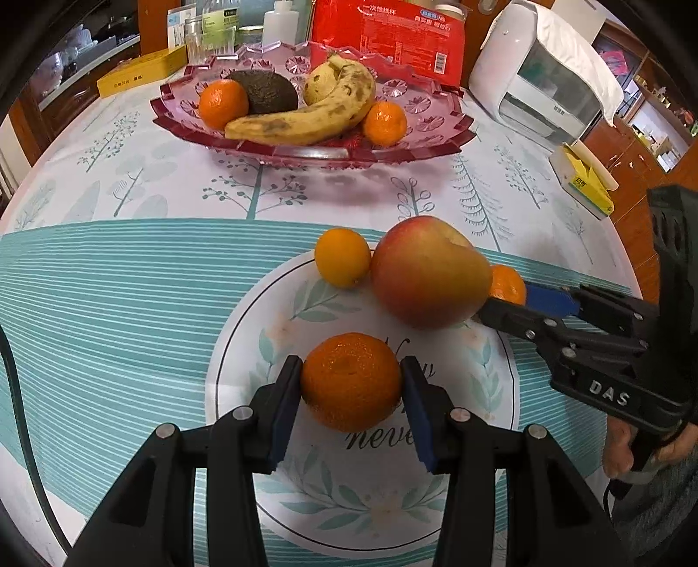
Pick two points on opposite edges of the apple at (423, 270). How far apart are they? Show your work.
Real span ≈ 6.2 cm
Edges: (386, 233), (470, 317)
Span in pixels = √((470 − 386)² + (317 − 233)²) = 119 px
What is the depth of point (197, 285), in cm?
14.7
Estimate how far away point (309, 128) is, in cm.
15.8
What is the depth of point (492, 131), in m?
0.340
